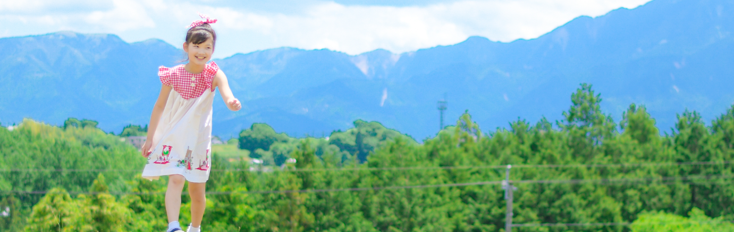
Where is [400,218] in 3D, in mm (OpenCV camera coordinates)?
(2311, 7097, 55793)

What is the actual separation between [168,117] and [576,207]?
48141 millimetres

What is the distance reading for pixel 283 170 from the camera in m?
58.8

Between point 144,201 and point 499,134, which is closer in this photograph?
point 144,201

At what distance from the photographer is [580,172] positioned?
56.0 m

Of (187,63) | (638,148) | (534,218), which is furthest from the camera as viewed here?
(638,148)

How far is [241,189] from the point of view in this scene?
5627 centimetres

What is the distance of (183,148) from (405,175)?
171ft

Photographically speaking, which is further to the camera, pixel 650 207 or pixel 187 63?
pixel 650 207

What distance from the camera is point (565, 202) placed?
53.1 m

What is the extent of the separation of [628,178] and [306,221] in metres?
23.4

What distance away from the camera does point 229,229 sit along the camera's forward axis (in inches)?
2099

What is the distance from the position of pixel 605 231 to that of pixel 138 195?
33.1m

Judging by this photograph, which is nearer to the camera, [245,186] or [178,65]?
[178,65]

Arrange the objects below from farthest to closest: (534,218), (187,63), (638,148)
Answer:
(638,148) > (534,218) > (187,63)

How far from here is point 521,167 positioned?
5546cm

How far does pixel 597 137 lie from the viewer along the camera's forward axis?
75.5 metres

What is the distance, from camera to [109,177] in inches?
3067

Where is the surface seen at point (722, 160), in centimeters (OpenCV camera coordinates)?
(2672, 338, 6072)

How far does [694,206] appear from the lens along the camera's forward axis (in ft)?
193

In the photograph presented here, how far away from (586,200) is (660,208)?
22.5 ft

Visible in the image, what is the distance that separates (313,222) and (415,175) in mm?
9221

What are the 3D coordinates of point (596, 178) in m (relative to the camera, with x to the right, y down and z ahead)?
(16.30, 4.43, 57.31)
